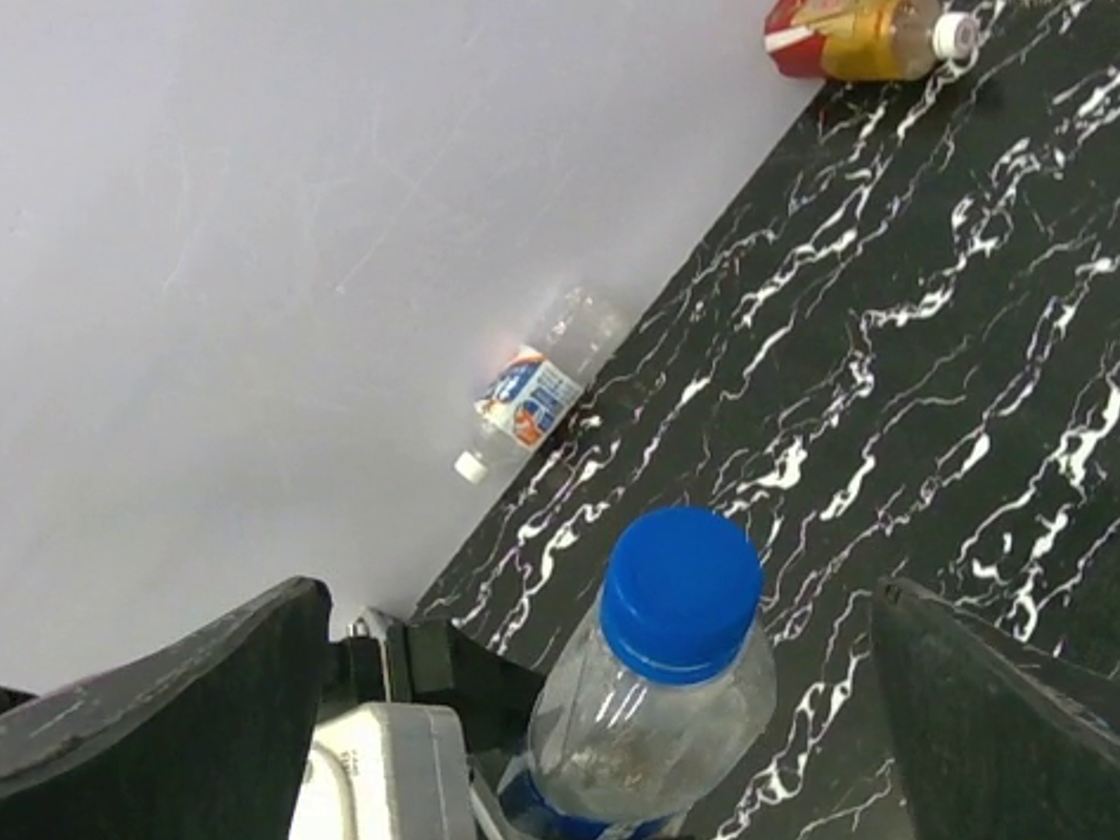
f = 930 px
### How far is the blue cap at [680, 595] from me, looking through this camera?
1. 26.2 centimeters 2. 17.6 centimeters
2. 17.6 centimeters

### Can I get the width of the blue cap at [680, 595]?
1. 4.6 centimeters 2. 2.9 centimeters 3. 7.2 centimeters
2. 2.9 centimeters

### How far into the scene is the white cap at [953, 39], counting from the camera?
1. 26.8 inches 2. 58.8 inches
1. 26.8 inches

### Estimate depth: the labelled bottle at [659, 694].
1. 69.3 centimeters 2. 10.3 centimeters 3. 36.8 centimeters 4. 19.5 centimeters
4. 19.5 centimeters

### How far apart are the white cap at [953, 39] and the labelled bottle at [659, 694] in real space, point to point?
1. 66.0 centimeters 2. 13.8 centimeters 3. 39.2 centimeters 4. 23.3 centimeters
1. 66.0 centimeters

